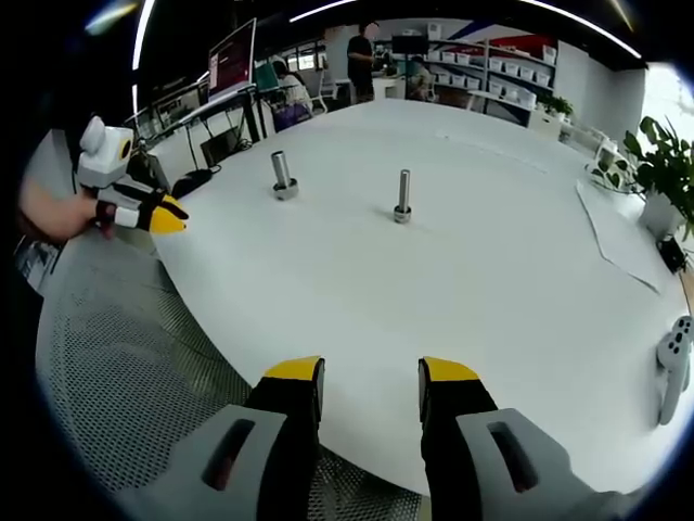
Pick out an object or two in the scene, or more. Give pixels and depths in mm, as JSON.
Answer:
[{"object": "thin stud", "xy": [402, 197], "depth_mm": 235}]

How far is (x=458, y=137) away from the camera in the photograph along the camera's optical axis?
0.47m

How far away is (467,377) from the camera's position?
0.08 meters

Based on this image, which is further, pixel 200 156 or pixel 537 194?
pixel 200 156

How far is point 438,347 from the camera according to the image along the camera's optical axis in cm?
15.4

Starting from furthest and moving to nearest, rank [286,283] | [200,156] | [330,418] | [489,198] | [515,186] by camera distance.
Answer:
[200,156] → [515,186] → [489,198] → [286,283] → [330,418]

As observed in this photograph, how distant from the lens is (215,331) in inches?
6.75

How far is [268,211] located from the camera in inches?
11.56

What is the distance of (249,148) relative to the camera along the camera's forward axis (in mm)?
538

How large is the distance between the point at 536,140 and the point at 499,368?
823mm

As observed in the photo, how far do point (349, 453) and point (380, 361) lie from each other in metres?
0.07

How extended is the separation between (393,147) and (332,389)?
1.437 feet

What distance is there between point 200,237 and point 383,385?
306 millimetres

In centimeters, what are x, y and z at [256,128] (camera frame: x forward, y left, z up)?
(76.1, 42.7, 54.0)

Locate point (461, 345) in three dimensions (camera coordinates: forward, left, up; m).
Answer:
(0.152, -0.076, -0.065)

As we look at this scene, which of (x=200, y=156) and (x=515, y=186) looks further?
(x=200, y=156)

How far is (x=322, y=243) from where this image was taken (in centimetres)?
23.8

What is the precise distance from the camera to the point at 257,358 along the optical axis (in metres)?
0.15
